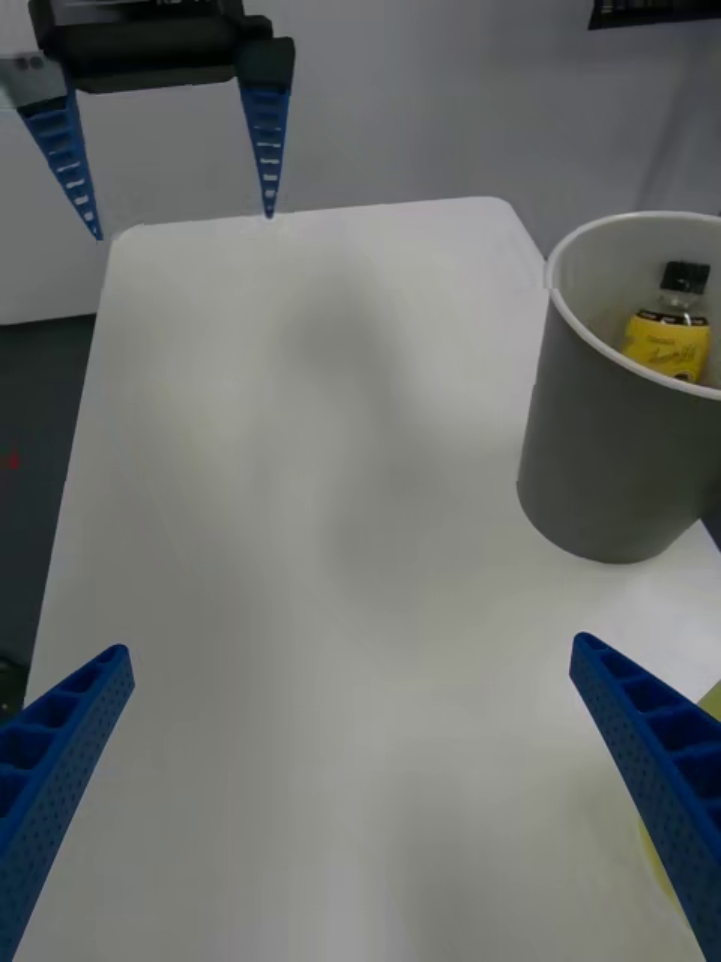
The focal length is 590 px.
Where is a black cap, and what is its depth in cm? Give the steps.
Pixel: (676, 275)
Endpoints: (683, 292), (687, 264)
Span in the image = √((687 − 683)² + (292 − 264)²) = 28 px
Physical span ≈ 2.2 cm
Depth = focal length × physical span / span in the image = 590 × 2.2 / 28 = 46.4 cm
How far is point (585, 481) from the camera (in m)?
0.45
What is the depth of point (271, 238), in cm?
86.6
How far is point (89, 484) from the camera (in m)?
0.58
